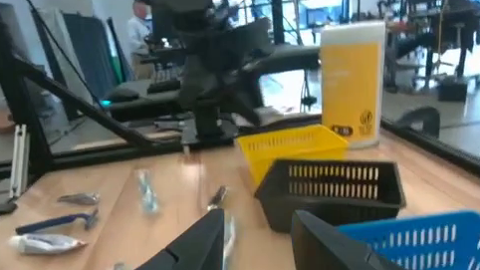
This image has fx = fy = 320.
If the camera rolled a full turn around its lens axis, which side of the image would the blue bin near (453,247) be on, right or left? -> right
Does the black bin near (323,185) appear somewhere other than right of the photo's centre? -> no
